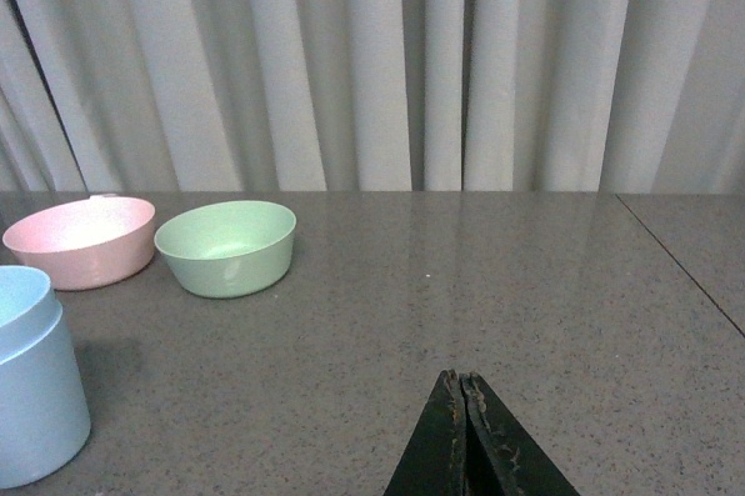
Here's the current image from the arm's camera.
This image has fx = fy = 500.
**Which sits nearest the claw tips: the blue cup at (45, 424) or the pink bowl at (101, 251)?**
the blue cup

**From the jaws, how far left or right is the green bowl at (220, 243), in m? Roughly is fine.**
0.18m to the left

**what's the forward distance to the green bowl at (220, 243) from the fingertips along the approach axis
(Unit: m) Roughly is fine.**
0.35m

